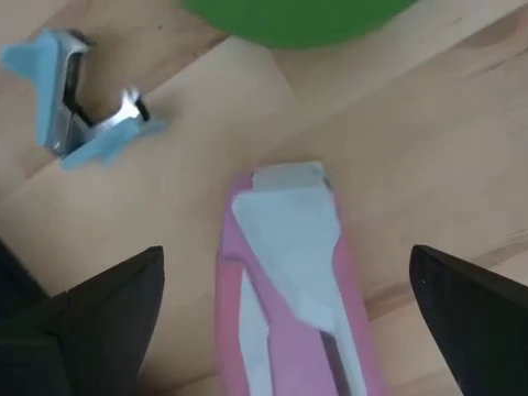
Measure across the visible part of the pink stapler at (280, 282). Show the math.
True span ≈ 5.2 cm
Opposite edges: (217, 286), (354, 278)
Span in the image = √((354 − 217)² + (286 − 278)²) = 137 px
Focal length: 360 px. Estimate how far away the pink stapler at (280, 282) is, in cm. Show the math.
Depth = focal length × true span ÷ span in the image = 360 × 5.2 ÷ 137 = 13.7 cm
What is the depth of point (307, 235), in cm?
12.1
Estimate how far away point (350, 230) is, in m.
0.157
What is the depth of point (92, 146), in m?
0.138
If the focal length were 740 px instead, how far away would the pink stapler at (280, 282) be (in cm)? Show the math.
Depth = focal length × true span ÷ span in the image = 740 × 5.2 ÷ 137 = 28.1 cm
